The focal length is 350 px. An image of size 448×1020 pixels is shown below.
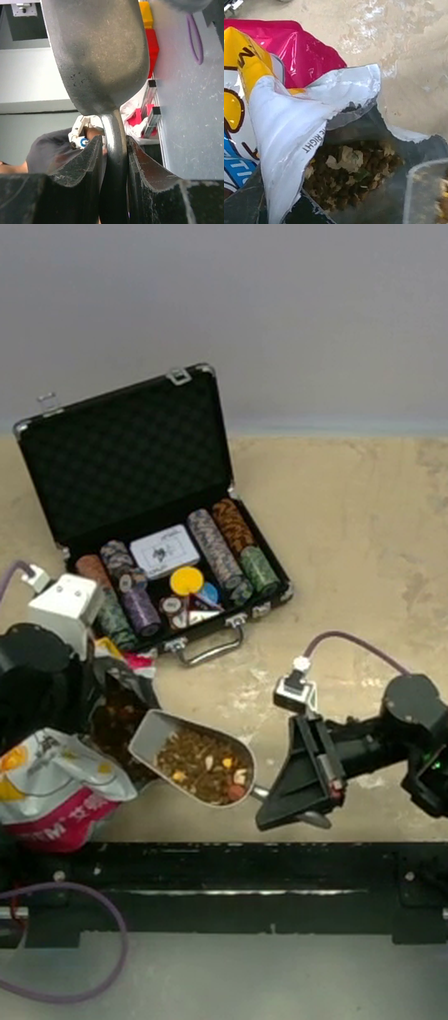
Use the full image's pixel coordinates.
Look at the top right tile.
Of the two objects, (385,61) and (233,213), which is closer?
(233,213)

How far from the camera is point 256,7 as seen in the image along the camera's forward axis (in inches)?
13.93

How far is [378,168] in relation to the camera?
0.256 metres

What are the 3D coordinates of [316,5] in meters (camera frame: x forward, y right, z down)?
(0.373, -0.022, -0.115)

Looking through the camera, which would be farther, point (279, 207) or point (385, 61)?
point (385, 61)

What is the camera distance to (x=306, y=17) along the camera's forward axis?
370 mm

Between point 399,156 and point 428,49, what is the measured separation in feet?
0.613

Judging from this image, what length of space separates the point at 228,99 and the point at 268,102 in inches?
0.96

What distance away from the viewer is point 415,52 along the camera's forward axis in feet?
1.318

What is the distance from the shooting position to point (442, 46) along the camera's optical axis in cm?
41.1

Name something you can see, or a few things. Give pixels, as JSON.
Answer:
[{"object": "scoop", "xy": [421, 194]}]

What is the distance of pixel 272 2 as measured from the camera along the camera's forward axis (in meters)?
0.359

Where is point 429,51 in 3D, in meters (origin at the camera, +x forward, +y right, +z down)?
(0.406, 0.104, -0.069)

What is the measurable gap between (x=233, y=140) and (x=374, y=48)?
0.288 meters

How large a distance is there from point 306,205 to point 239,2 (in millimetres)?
269

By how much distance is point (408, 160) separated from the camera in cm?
26.4

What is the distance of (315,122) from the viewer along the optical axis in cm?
10.1
